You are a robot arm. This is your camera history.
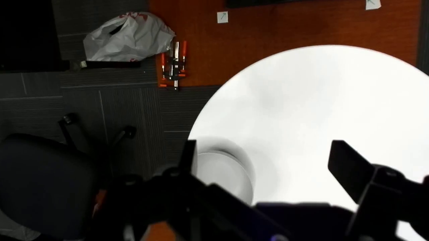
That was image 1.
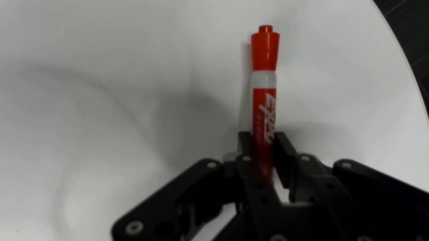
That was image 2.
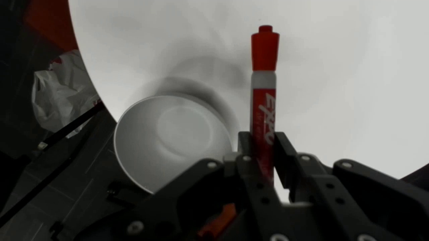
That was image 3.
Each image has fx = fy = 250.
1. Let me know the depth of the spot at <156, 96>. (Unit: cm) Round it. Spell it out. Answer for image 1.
One hundred thirty-four centimetres
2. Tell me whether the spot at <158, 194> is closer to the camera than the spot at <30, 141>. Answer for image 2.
Yes
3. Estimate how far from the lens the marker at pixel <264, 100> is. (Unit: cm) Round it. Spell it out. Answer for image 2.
Sixteen centimetres
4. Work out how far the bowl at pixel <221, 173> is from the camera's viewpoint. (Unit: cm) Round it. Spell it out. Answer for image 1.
Fifty-six centimetres
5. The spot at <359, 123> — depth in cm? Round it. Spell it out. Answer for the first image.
Forty-nine centimetres
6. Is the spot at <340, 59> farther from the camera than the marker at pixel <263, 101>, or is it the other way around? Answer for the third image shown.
The spot at <340, 59>
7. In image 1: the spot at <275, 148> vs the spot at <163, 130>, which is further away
The spot at <163, 130>
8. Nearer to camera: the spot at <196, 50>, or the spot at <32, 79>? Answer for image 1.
The spot at <196, 50>
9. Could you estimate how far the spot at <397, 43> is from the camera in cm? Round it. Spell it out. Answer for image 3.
Thirty-one centimetres
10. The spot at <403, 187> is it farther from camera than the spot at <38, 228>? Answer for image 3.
No
